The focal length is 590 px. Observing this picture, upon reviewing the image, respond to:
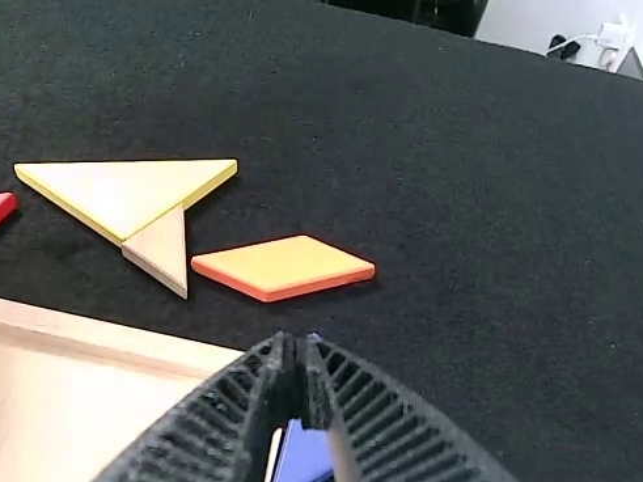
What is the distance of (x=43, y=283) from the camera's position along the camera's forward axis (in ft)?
0.764

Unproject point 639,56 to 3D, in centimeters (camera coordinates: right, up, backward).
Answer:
(51.1, 29.5, -95.2)

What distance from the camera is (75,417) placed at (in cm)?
19.8

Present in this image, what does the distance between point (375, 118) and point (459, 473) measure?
259 mm

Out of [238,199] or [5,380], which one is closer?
[5,380]

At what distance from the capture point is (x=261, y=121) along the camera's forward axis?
1.032 feet

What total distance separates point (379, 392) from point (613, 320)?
0.593ft

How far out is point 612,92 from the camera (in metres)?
0.371

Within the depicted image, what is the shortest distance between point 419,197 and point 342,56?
12.3 cm

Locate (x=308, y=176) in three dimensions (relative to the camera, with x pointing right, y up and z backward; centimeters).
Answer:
(-0.6, 3.2, -29.0)

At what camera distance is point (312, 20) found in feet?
1.275

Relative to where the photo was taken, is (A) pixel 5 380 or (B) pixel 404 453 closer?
(B) pixel 404 453

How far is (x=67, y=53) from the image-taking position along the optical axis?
0.336 metres

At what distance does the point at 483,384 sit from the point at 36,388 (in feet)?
0.522

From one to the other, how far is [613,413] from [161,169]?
217mm

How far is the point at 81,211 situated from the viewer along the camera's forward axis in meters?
0.255

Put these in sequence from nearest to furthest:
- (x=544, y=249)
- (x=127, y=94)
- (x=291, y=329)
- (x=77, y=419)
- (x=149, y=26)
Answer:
(x=77, y=419) < (x=291, y=329) < (x=544, y=249) < (x=127, y=94) < (x=149, y=26)

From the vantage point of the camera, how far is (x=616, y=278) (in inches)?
10.47

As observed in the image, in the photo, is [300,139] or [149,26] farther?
[149,26]

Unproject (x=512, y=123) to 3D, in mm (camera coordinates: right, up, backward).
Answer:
(108, 66, -337)

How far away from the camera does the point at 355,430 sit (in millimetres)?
99

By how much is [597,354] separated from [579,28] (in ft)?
3.463

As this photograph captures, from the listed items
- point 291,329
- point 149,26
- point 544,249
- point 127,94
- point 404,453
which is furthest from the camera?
point 149,26
